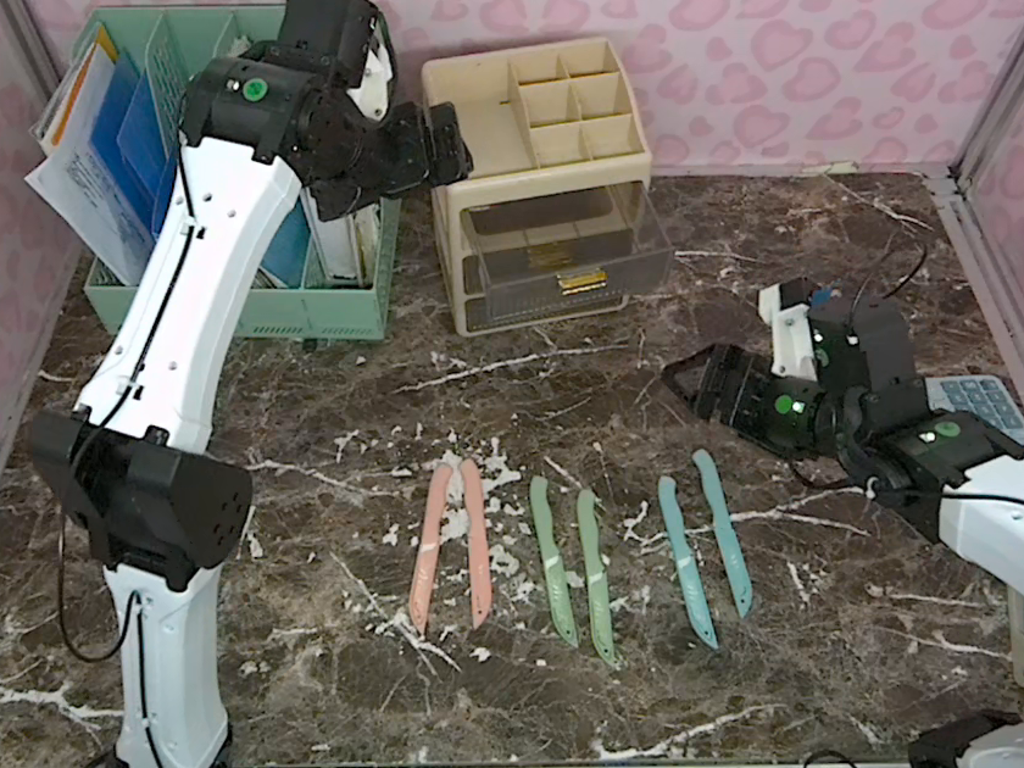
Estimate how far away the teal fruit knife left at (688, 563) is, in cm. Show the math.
Physical size ≈ 16.3 cm
Edges: (665, 479), (711, 647)
Size in pixels = sqrt((711 - 665)^2 + (647 - 479)^2) = 174 px
Focal length ≈ 910 px
Distance from the camera = focal length * physical size / size in pixels = 910 * 16.3 / 174 = 85.2 cm
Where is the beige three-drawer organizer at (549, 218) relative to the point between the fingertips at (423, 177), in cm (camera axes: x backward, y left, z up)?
-15.3, -12.3, -3.2
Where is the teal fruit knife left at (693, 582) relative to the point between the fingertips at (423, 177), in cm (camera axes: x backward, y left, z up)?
-6.1, -25.6, -38.6
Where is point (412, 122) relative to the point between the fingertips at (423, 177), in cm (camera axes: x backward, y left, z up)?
10.3, 0.2, 3.5
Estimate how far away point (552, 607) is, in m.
0.867
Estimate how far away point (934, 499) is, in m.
0.581
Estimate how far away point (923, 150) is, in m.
1.259
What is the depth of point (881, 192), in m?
1.219
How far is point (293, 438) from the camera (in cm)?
99.1
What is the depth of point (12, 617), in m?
0.869
